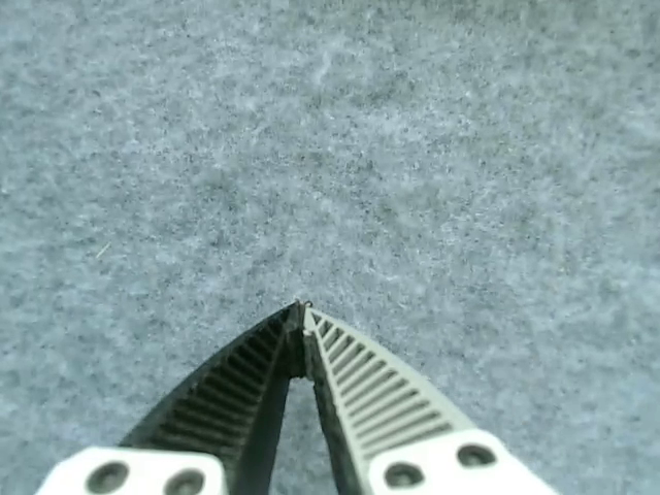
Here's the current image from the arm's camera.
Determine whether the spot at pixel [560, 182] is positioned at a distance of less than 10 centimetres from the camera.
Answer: no
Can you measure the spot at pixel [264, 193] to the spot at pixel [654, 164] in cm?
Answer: 12.0 centimetres
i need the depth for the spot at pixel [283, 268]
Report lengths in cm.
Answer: 14.0 centimetres
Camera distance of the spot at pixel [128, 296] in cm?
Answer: 13.9 centimetres
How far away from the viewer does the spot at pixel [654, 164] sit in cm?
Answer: 14.3 centimetres
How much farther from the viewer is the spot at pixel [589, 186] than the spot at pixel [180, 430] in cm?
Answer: 6.1 centimetres
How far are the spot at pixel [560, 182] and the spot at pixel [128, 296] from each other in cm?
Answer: 13.5 centimetres
